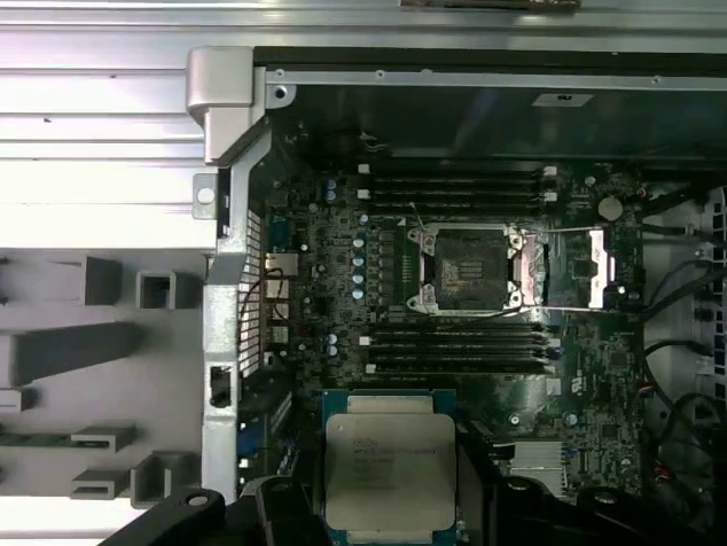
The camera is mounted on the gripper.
(1) Say which is more distant from the camera: the socket near <471, 270> or the cpu near <391, 473>. Answer in a sentence.
Solution: The socket is the more distant one.
(2) Say which is more distant from the camera: the spot at pixel <411, 513> or the spot at pixel <81, 332>. Answer in a sentence.
Solution: The spot at pixel <81, 332> is the more distant one.
(3) Say which is more distant from the camera: the spot at pixel <227, 374> or the spot at pixel <481, 294>. Answer in a sentence.
Solution: The spot at pixel <481, 294> is the more distant one.
(4) Say which is more distant from the camera: the spot at pixel <401, 116> or the spot at pixel <314, 262>. Answer in a sentence.
Solution: The spot at pixel <314, 262> is the more distant one.
(5) Quick check: how far is the cpu near <391, 473> from the spot at pixel <401, 116>? Tell me briefly.
Solution: Looks like 21.5 cm.
(6) what's the real distance the spot at pixel <481, 294> to the socket near <471, 270>
Tell me briefly.
Solution: Close to 2.1 cm.
